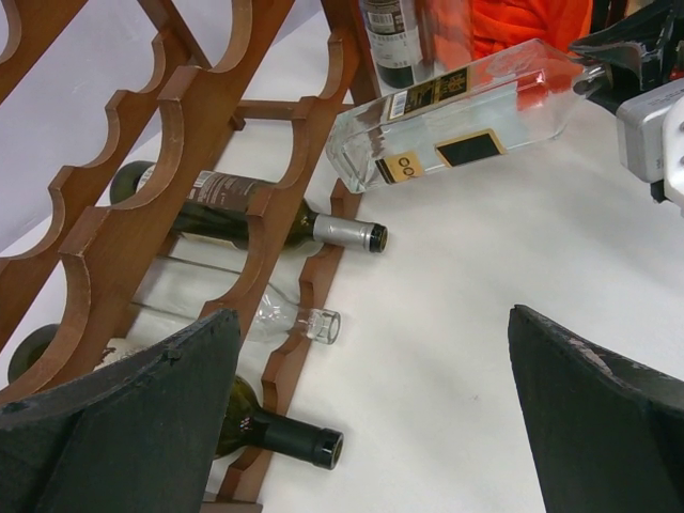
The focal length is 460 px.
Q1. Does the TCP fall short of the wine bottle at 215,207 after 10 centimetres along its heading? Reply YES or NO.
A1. YES.

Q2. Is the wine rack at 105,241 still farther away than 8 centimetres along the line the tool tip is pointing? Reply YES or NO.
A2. NO.

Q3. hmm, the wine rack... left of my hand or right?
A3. Left.

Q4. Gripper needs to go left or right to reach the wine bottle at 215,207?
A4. Left.

